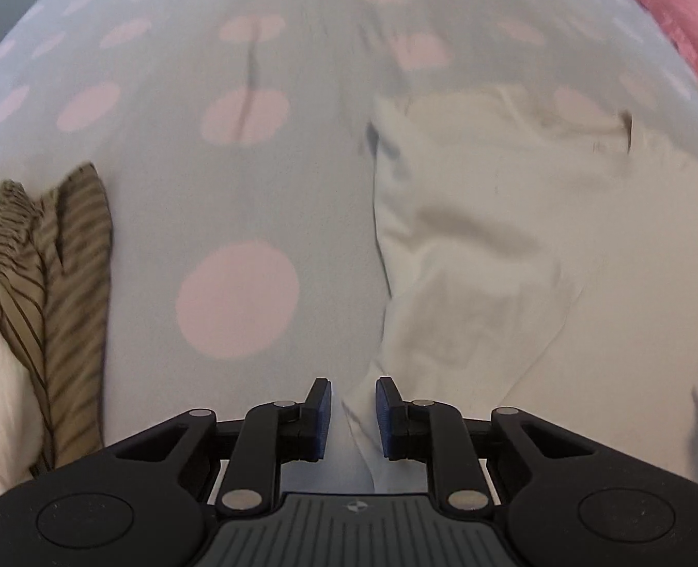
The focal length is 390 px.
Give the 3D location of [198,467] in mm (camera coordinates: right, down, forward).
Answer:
(-34, 41, 75)

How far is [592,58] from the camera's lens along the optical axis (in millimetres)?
375

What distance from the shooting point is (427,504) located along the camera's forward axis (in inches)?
2.31

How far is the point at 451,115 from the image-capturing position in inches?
11.20

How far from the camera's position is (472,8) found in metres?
0.39

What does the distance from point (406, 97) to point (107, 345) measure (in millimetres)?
286

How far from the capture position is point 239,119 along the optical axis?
27.0cm

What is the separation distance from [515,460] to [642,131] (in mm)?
443

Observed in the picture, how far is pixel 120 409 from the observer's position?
0.18 m

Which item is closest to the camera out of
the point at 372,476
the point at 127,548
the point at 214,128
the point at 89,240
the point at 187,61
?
the point at 127,548

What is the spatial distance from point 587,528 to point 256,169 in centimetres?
26.0

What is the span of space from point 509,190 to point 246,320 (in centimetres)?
20.2

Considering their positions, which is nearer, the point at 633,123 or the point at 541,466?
the point at 541,466

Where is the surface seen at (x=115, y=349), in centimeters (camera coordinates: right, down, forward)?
(-14.0, 3.9, 19.8)

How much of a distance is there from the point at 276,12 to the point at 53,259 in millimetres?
339

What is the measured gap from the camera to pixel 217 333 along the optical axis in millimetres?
207

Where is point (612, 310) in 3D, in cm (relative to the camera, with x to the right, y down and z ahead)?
(18.5, 1.8, 22.4)

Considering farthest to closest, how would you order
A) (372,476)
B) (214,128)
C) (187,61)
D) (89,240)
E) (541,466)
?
(187,61) > (214,128) > (89,240) > (372,476) > (541,466)

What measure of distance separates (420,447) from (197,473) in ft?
0.20

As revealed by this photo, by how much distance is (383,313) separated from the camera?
217 millimetres

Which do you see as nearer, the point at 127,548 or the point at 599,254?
the point at 127,548

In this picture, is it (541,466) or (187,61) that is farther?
(187,61)

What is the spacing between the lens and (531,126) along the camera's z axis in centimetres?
29.0
